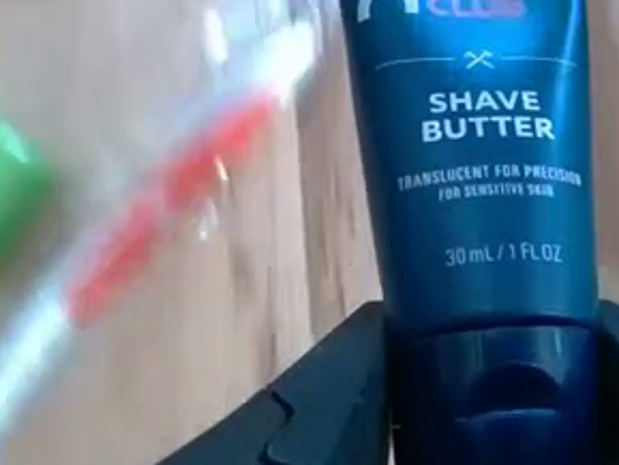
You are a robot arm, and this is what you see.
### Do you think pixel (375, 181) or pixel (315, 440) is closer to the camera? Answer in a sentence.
Pixel (315, 440) is closer to the camera.

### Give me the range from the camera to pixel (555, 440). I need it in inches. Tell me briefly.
Maybe 3.2 inches.

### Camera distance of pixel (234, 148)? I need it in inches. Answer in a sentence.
That's 7.1 inches.

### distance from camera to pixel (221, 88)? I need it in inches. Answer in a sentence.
It's roughly 7.4 inches from the lens.

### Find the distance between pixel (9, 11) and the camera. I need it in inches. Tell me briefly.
8.2 inches.

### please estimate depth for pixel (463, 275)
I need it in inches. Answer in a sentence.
The camera is 3.4 inches from pixel (463, 275).

